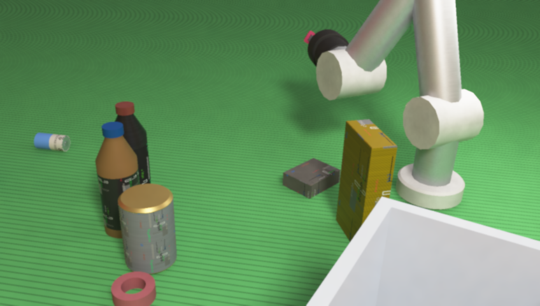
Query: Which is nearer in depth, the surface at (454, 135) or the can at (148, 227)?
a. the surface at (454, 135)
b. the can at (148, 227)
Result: b
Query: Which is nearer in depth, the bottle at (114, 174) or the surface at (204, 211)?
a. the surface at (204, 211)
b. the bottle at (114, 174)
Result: b
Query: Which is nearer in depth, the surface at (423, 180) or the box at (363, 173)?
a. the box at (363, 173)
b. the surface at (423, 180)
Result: a
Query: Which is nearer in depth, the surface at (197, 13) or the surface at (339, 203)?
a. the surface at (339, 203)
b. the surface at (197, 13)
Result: a
